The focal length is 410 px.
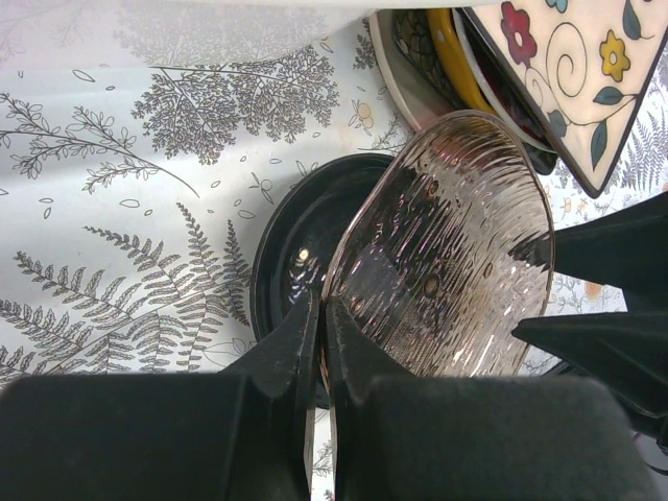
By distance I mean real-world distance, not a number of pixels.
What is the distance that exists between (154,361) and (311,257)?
96 millimetres

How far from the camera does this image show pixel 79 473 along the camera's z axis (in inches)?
1.15

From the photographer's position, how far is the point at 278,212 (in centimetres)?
19.3

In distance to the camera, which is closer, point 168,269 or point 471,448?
point 471,448

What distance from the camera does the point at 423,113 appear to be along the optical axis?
0.897 feet

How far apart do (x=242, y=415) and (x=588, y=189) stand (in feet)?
0.99

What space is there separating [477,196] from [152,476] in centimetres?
18.6

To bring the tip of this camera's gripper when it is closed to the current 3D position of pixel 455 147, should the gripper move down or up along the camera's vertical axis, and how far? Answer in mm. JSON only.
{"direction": "up", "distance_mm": 62}

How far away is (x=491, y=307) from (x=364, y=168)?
0.10 meters

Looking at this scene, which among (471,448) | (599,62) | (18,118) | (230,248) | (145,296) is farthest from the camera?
(599,62)

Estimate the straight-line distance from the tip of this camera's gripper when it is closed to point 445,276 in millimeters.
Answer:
74

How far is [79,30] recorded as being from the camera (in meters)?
0.18

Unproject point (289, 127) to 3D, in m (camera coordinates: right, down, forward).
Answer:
(-0.021, -0.074, 0.239)

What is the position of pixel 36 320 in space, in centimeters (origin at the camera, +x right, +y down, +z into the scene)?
(-12.8, 2.9, 17.9)

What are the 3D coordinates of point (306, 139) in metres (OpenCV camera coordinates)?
(-0.012, -0.069, 0.245)

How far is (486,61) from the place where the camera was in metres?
0.23

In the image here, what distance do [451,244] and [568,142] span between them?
135 millimetres

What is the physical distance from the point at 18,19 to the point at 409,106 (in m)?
0.21

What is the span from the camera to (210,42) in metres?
0.21

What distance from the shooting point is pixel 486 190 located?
191 mm

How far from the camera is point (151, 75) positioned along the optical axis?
0.647 ft

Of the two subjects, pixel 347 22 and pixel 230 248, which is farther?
pixel 347 22

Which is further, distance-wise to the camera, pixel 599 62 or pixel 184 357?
pixel 599 62

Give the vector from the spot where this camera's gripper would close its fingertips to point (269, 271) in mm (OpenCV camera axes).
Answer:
(-26, -9, 50)

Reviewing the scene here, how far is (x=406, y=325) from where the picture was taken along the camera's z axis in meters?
0.19

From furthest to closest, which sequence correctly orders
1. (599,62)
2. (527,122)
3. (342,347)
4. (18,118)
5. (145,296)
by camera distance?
(599,62)
(527,122)
(145,296)
(18,118)
(342,347)

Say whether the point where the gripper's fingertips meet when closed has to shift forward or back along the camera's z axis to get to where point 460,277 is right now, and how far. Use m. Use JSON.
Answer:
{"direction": "forward", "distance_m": 0.052}
